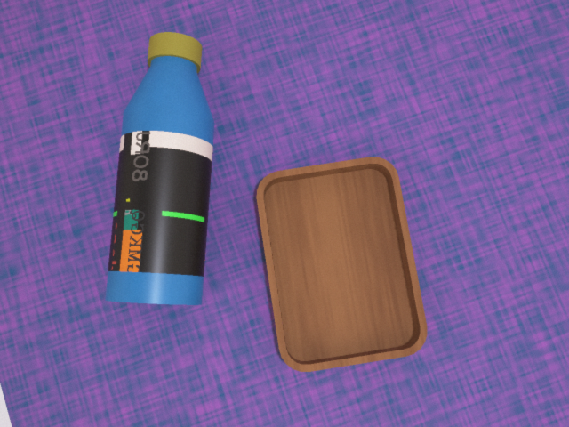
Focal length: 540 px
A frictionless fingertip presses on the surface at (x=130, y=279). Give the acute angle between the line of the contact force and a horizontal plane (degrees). Roughly 73°.
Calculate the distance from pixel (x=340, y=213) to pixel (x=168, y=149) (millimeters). Roughly 107 mm.
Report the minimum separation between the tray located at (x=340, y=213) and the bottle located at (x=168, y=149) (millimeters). Roughly 26 mm.
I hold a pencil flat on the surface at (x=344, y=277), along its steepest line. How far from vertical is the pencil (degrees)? Roughly 90°.
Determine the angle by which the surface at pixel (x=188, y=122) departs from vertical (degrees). Roughly 54°.
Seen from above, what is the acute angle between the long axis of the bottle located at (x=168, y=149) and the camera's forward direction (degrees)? Roughly 4°.
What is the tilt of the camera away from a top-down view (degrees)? Roughly 8°.
